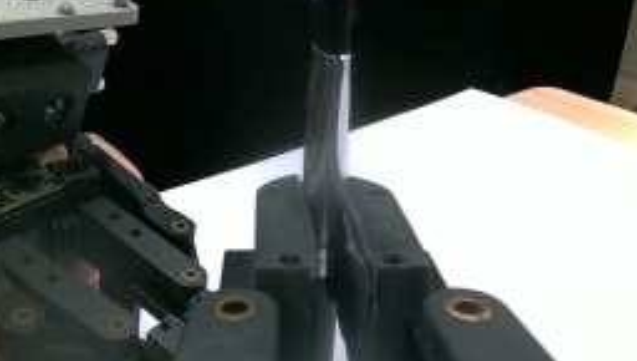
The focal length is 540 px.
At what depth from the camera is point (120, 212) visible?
0.163 meters

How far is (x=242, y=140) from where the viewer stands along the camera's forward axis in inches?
41.40

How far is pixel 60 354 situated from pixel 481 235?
311 mm

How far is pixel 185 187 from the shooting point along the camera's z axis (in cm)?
49.2

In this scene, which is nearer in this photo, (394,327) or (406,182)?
(394,327)

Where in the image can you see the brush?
[324,103]

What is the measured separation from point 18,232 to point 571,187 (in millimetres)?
385

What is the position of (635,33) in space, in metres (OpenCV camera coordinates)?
(0.884, -0.411, 1.589)

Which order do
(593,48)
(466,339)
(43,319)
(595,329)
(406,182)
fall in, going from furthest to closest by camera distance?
(593,48) > (406,182) > (595,329) > (43,319) > (466,339)

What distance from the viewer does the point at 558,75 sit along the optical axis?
1.383 meters

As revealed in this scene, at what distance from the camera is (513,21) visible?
1437 millimetres

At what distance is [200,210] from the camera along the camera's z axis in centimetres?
45.5

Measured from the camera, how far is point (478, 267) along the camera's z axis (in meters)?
0.354

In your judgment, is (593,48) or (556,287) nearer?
(556,287)

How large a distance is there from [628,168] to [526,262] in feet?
0.479

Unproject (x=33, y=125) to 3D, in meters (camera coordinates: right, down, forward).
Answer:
(-0.082, -0.016, 0.149)

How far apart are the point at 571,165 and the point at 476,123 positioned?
0.110 m

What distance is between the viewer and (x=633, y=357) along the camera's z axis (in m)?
0.283
